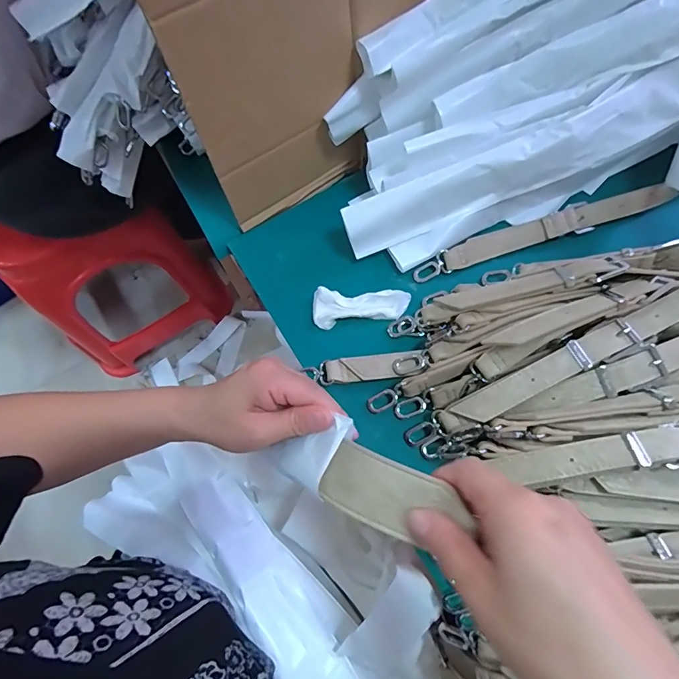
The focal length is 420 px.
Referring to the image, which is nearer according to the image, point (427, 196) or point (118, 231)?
point (427, 196)

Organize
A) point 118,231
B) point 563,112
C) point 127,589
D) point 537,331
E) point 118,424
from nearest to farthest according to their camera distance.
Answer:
point 127,589 → point 118,424 → point 537,331 → point 563,112 → point 118,231

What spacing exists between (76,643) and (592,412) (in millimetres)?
372

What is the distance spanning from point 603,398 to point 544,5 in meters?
0.352

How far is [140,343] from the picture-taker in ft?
3.607

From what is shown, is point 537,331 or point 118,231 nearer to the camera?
point 537,331

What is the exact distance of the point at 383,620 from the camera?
0.363 metres

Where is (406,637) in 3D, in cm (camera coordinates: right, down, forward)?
(6.0, 26.7, 37.4)

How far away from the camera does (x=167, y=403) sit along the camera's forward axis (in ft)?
1.014

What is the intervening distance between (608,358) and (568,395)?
0.044 metres

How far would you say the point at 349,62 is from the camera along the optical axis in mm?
399

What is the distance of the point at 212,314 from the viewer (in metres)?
1.195

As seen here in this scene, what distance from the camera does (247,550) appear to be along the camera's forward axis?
39.7cm

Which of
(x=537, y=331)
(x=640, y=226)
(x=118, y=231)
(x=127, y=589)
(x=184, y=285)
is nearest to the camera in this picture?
(x=127, y=589)

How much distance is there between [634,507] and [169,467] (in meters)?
0.460

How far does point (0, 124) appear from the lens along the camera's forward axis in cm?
53.8

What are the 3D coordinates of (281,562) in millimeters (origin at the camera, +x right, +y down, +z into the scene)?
(-55, 211, 395)

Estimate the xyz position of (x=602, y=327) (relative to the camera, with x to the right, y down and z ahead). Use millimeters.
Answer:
(227, -10, 362)

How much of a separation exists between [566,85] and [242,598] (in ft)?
1.886

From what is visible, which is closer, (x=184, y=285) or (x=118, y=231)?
(x=118, y=231)

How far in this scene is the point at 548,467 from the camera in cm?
31.9

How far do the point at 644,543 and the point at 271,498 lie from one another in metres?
0.357

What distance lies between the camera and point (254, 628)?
1.199 feet
